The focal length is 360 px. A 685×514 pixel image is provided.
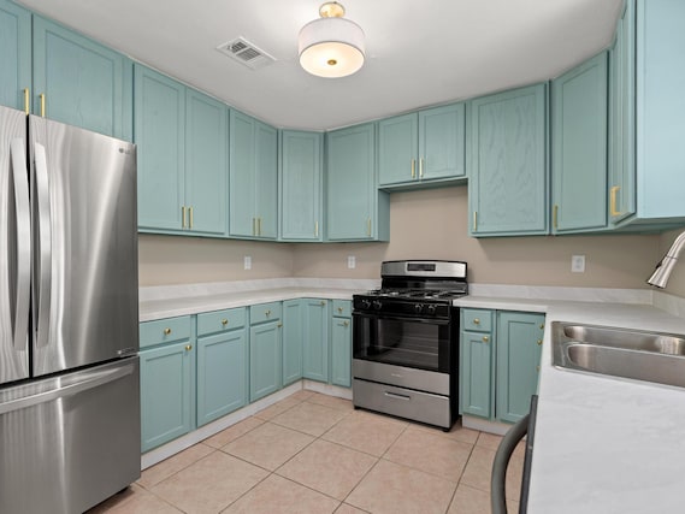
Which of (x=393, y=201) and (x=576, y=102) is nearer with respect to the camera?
(x=576, y=102)

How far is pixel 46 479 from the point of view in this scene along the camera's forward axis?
1.47m

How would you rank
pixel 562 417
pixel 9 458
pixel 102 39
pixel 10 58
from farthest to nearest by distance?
pixel 102 39 → pixel 10 58 → pixel 9 458 → pixel 562 417

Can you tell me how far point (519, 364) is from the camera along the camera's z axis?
8.15ft

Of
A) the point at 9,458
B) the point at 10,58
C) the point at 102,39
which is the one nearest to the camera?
the point at 9,458

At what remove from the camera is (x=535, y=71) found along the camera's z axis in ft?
8.07

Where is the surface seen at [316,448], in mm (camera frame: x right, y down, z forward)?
(-175, 1240, 2348)

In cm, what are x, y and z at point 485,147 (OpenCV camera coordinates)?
(109, -84, 280)

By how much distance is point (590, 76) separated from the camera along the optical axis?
89.7 inches

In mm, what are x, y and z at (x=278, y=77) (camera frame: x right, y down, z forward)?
(-442, -1233, 2482)

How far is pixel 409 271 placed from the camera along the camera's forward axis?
10.9 ft

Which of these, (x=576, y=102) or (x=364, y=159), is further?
(x=364, y=159)

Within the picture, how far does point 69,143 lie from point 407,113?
8.06 ft

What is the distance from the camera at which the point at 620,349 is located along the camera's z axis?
49.8 inches

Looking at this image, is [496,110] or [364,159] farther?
[364,159]

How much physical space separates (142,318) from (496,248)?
2658mm

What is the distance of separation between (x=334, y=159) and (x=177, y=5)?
1913 millimetres

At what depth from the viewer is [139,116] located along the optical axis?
224cm

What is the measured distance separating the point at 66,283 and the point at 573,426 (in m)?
1.85

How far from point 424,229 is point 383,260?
0.50 m

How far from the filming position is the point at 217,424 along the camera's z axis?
8.29 ft

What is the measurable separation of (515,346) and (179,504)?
2.19 m

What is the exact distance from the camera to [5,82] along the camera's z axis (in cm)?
164
